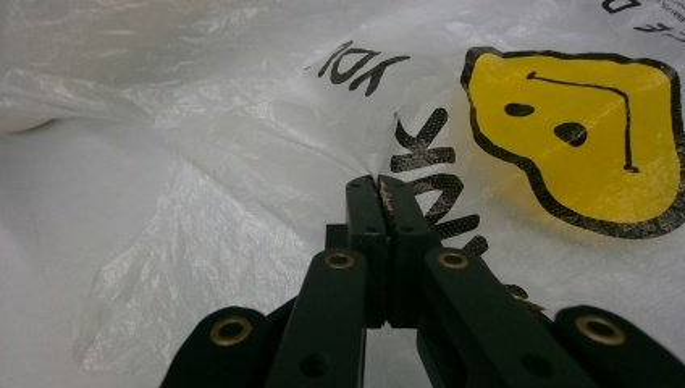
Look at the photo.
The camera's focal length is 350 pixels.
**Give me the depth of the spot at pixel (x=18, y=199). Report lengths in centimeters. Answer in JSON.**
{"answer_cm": 17.6}

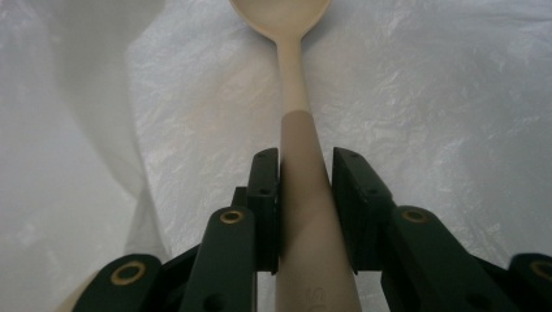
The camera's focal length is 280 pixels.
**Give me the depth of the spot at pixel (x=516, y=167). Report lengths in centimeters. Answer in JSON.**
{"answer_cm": 14.0}

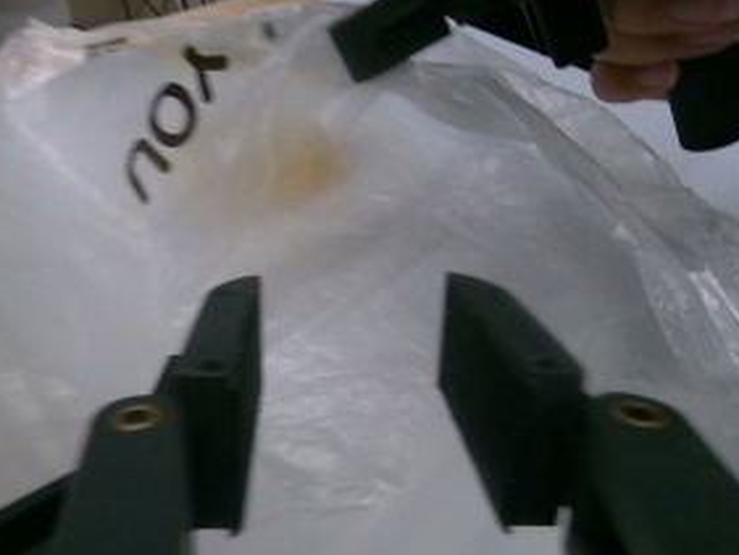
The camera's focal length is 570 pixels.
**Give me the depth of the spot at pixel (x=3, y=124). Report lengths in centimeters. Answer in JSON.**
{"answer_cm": 31.4}

